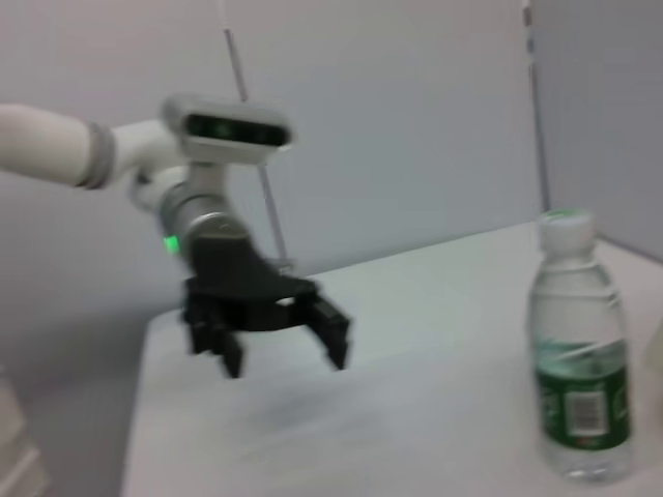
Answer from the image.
<question>Which of the point at (450, 473) and the point at (180, 81) is the camera farther from?
[A] the point at (180, 81)
[B] the point at (450, 473)</question>
<answer>A</answer>
<question>Assess if the point at (82, 46) is at a larger distance from the camera than the point at (510, 204).
[A] No
[B] Yes</question>
<answer>A</answer>
<question>How far is the point at (296, 254) from me, looking through this camera?
[A] 0.907 m
[B] 1.781 m</question>
<answer>A</answer>
<question>Based on this photo, what's the distance between the point at (625, 167) and the point at (180, 81)?
[A] 0.310 m
[B] 0.553 m
[C] 0.174 m</question>
<answer>B</answer>
<question>What's the distance to the point at (625, 167) from the camera position?
[A] 1.153 m
[B] 1.778 m
[C] 0.748 m
[D] 2.742 m</question>
<answer>C</answer>
<question>What's the camera's distance to the point at (352, 349)?
[A] 3.992 m
[B] 1.203 m
[C] 0.660 m
[D] 2.191 m</question>
<answer>C</answer>
